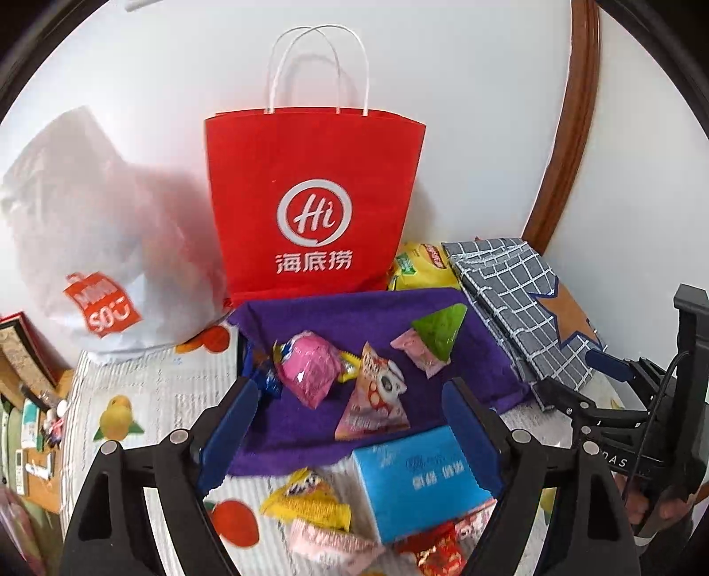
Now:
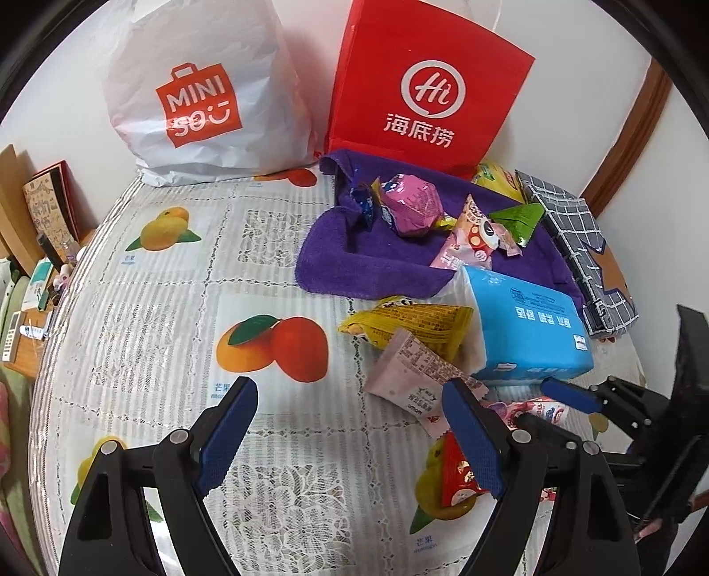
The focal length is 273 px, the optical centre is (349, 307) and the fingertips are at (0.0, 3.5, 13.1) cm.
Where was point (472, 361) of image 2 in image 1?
[368, 536]
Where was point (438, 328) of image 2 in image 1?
[325, 518]
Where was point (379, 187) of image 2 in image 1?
[278, 354]
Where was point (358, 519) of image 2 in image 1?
out of view
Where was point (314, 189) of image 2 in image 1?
[227, 354]
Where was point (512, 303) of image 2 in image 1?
[408, 477]
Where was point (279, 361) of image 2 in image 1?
[224, 534]
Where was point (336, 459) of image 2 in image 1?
out of view
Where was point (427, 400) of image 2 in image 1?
[334, 559]
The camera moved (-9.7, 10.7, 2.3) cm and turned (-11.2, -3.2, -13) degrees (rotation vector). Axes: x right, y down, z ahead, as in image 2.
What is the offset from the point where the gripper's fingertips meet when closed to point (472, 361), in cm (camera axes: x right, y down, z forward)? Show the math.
In image 1: (368, 536)
Lens distortion: too large to triangulate
Estimated depth: about 17.2 cm
Right of the camera: about 8.5 cm
Down from the camera: about 3.7 cm
From the fingertips = (right, down, depth) - fingertips = (8.5, 3.7, 17.2) - (0.0, 3.5, 13.1) = (8.5, 0.2, 4.1) cm
Would closing now pinch that exact spot? no
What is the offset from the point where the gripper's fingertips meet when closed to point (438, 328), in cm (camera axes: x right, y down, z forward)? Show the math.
In image 1: (325, 518)
Lens distortion: too large to triangulate
Estimated depth: about 17.0 cm
Right of the camera: about 5.7 cm
Down from the camera: about 1.3 cm
From the fingertips = (right, down, depth) - fingertips = (5.7, 1.3, 17.0) - (0.0, 3.5, 13.1) = (5.7, -2.2, 3.9) cm
Would closing now pinch that exact spot? no
